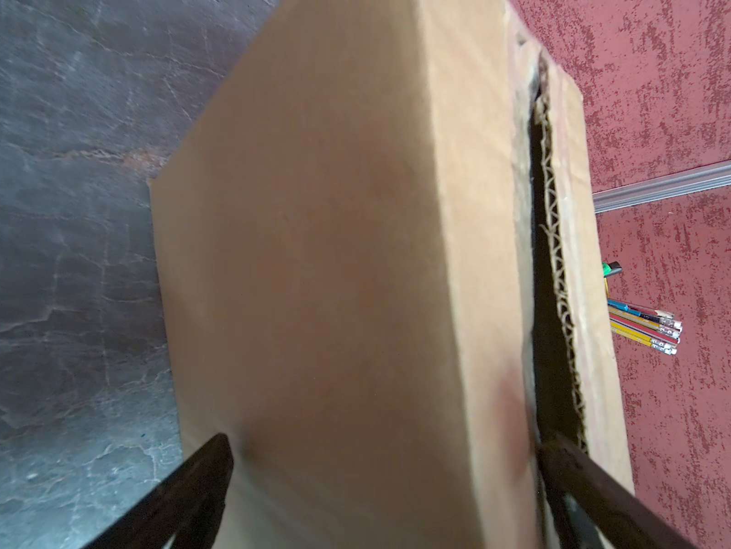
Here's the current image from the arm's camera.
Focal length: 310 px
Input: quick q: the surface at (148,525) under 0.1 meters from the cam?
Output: yep
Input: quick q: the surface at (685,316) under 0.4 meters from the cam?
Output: nope
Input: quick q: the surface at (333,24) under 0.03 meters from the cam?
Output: nope
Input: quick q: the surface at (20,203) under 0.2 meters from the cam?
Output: yep
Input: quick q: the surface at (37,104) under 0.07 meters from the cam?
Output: nope
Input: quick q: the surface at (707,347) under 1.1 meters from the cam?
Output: yep
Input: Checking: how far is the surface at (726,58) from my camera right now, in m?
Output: 0.383
